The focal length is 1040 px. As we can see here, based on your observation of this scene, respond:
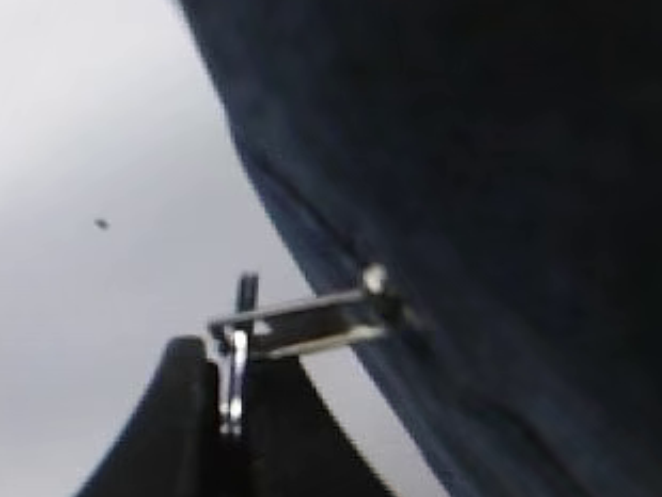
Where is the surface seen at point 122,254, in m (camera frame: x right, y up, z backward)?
(-0.050, -0.002, -0.250)

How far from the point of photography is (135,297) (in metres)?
0.240

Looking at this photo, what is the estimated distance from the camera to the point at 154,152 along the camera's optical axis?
10.64 inches

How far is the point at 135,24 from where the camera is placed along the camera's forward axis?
310 mm

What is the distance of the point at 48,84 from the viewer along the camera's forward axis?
30.3cm

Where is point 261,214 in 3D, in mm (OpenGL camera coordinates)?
(-16, 8, -245)

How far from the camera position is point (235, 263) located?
238 millimetres

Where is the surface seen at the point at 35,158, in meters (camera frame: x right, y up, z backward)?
(-0.081, 0.025, -0.282)

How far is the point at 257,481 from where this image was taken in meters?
0.089

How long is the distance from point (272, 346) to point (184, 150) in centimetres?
16.7

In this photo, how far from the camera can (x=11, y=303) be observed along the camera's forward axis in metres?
0.250

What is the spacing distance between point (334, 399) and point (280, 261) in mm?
39

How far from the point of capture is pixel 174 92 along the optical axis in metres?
0.284

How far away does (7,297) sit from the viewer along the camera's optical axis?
0.251m
